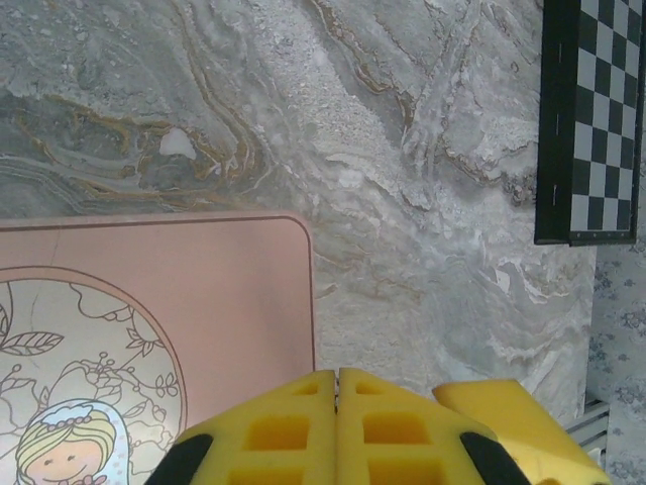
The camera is 0.256 m above the tabletop.
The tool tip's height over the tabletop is 0.181 m.
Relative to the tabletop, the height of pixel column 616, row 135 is 0.041 m.
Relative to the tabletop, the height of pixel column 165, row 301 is 0.086 m.
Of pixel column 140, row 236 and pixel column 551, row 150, pixel column 140, row 236 is higher.
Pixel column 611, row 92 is 0.041 m above the tabletop.
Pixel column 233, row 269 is 0.086 m above the tabletop.
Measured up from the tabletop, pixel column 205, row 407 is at 0.085 m.
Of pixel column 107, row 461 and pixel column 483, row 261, pixel column 483, row 261 is lower.
